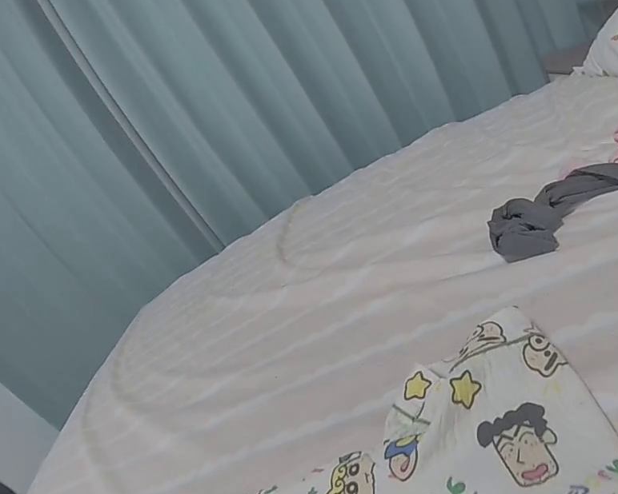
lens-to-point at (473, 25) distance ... 1.3m
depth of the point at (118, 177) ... 1.7m
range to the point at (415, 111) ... 1.4m
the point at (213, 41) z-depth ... 1.4m
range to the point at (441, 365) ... 0.3m
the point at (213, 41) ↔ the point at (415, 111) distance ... 0.7m
